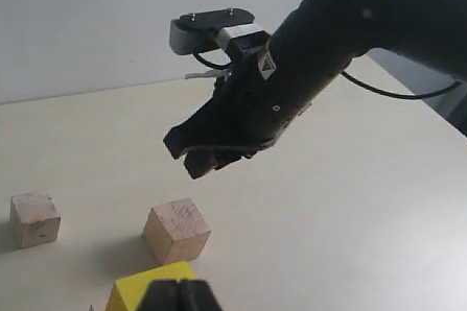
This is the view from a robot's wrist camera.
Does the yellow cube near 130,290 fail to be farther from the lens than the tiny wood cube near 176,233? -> yes
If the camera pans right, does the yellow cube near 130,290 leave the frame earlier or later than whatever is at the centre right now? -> earlier
